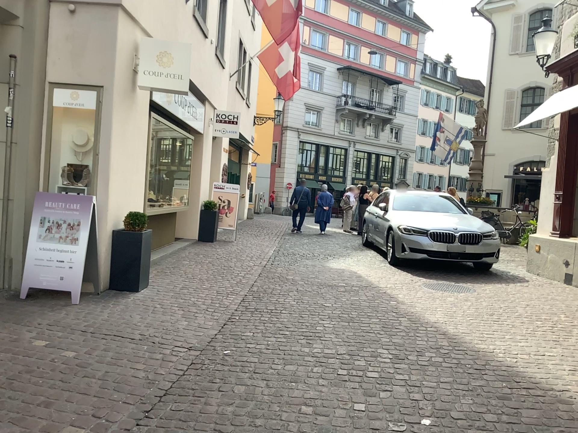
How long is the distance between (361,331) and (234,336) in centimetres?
121

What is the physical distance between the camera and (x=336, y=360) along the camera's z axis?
149 inches

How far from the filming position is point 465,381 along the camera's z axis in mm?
3408

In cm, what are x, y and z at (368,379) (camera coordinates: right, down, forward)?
(60, 116, 344)

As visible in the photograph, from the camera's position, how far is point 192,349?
12.9 ft

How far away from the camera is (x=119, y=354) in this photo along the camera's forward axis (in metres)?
3.70

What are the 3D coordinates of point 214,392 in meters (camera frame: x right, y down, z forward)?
(-0.46, 1.16, 3.16)

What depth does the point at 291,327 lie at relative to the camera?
15.3ft

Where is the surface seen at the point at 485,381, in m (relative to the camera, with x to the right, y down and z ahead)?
(1.43, 1.17, 3.41)

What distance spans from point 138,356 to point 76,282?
5.25 feet

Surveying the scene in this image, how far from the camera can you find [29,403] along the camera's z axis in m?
2.83

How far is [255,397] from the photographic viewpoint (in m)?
3.11

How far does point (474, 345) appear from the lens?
4207 mm

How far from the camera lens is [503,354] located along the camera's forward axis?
13.1ft
